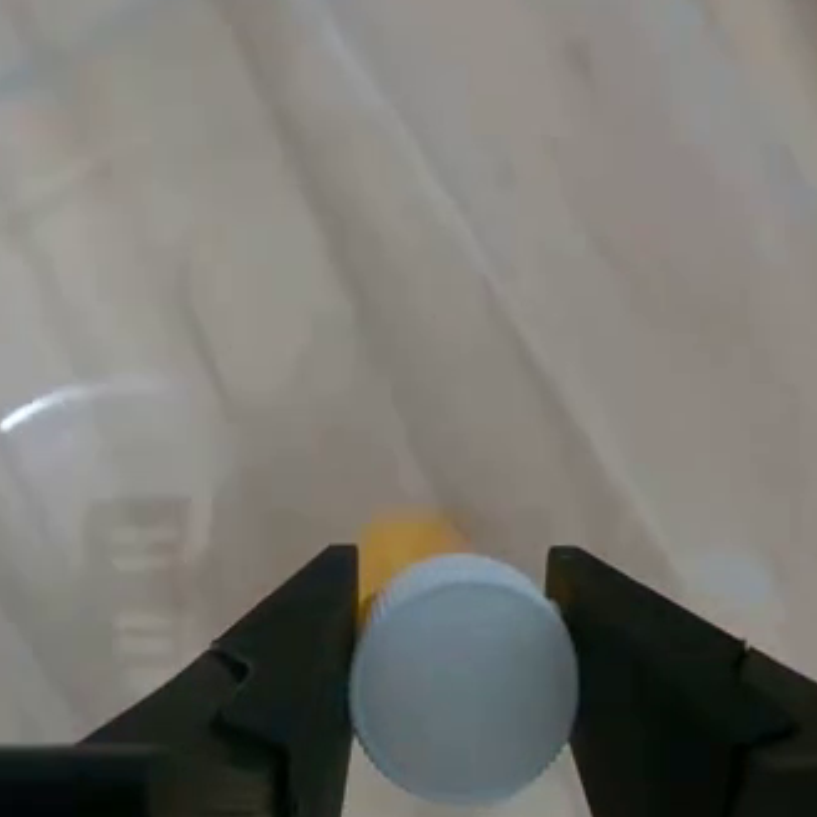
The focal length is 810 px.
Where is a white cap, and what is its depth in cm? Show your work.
Position in the image: (467, 668)
Edge pixels: (463, 556), (463, 803)
Size in the image = 803 - 556 = 247 px
Real size ~ 2.7 cm
Depth = focal length * real size / size in the image = 810 * 2.7 / 247 = 8.9 cm
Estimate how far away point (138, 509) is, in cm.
16.1
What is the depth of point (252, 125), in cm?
16.3
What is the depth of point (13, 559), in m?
0.16
